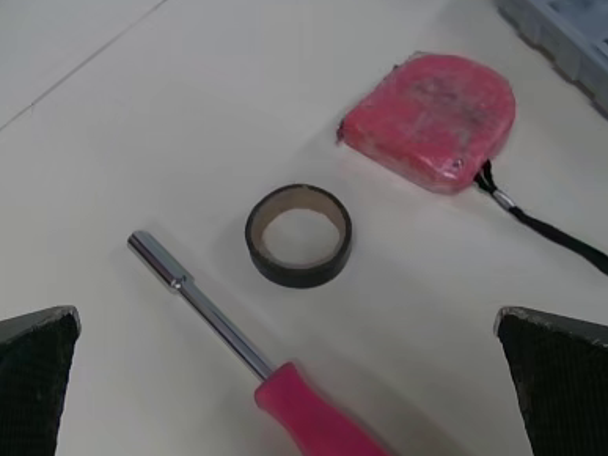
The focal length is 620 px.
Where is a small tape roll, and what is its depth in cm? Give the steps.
Pixel: (297, 195)
Endpoints: (245, 236), (351, 236)
Apparent size = 351 − 245 = 106 px
Physical size ≈ 4.1 cm
Depth = focal length × physical size / apparent size = 620 × 4.1 / 106 = 24.0 cm
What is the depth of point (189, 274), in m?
0.251
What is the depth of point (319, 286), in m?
0.240
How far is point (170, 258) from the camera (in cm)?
25.5
